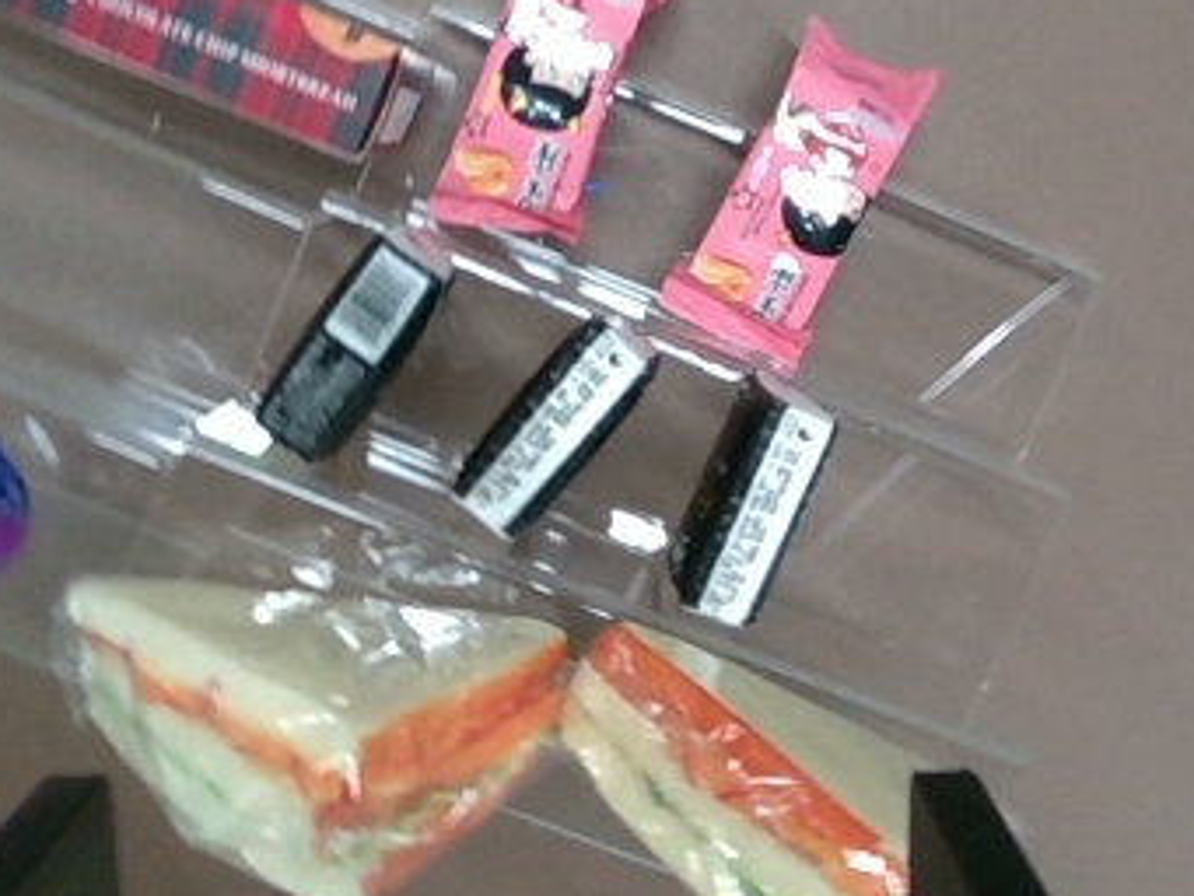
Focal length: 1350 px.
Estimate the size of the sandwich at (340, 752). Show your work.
Real span ≈ 12.6 cm
Opposite edges: (91, 720), (518, 775)
Span in pixels = √((518 - 91)² + (775 - 720)²) = 431 px
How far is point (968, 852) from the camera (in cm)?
11.8
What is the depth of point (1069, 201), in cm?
56.0
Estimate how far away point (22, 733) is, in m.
0.570
